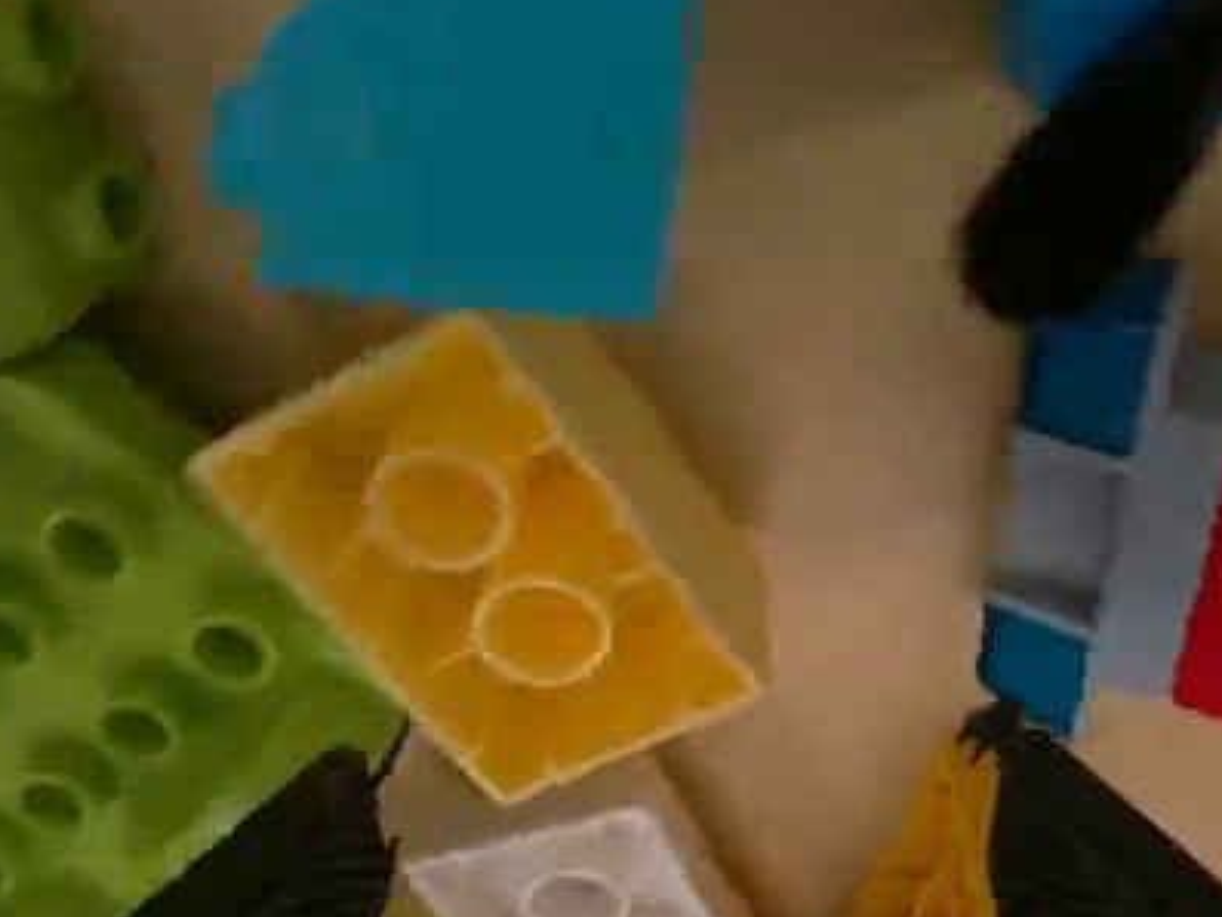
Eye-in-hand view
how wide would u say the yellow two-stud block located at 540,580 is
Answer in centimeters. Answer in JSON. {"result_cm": 3.6}
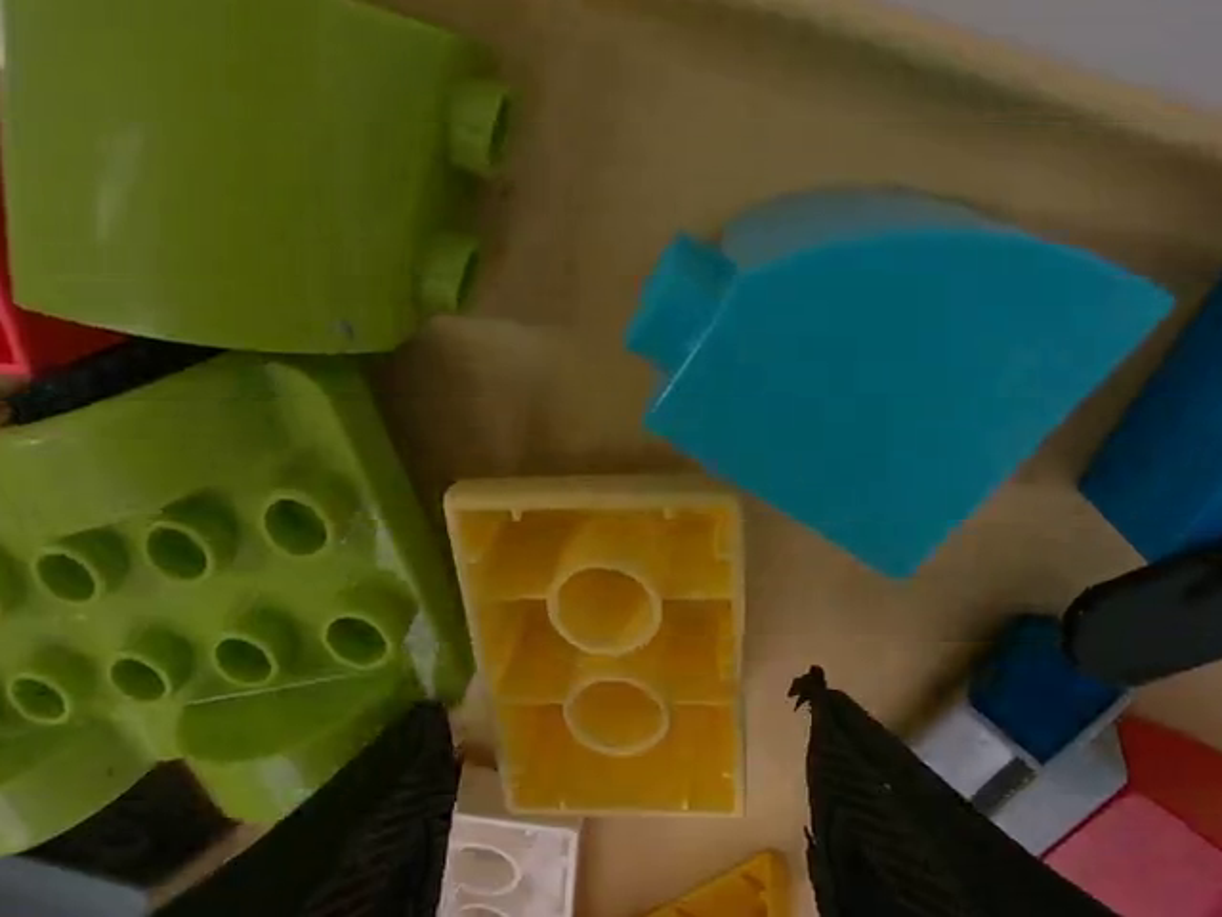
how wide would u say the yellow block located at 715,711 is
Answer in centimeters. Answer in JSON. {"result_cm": 3.1}
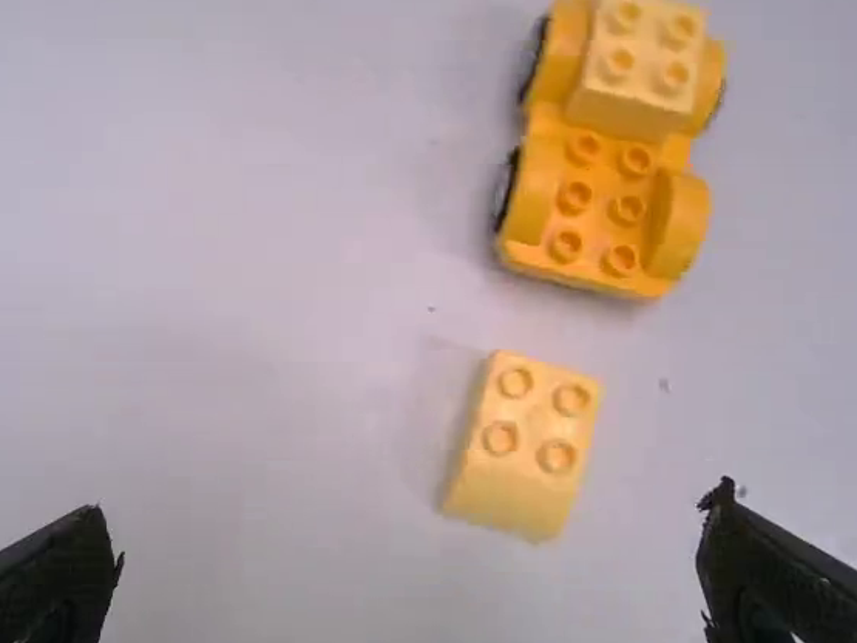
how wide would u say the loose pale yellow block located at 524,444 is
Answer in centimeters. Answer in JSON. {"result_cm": 3.4}
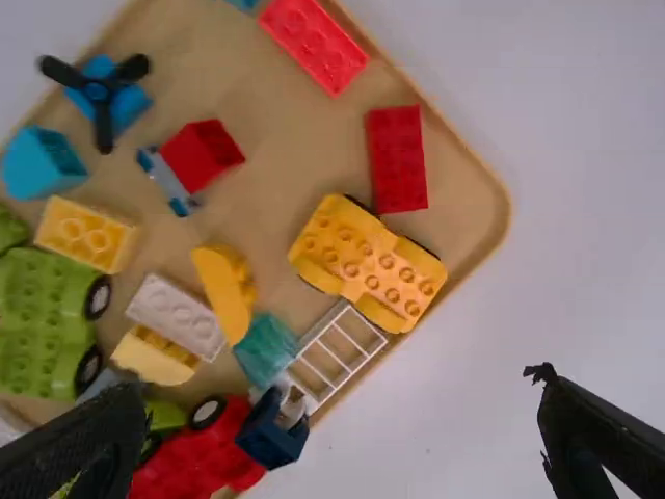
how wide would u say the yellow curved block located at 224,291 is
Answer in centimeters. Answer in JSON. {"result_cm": 3.0}
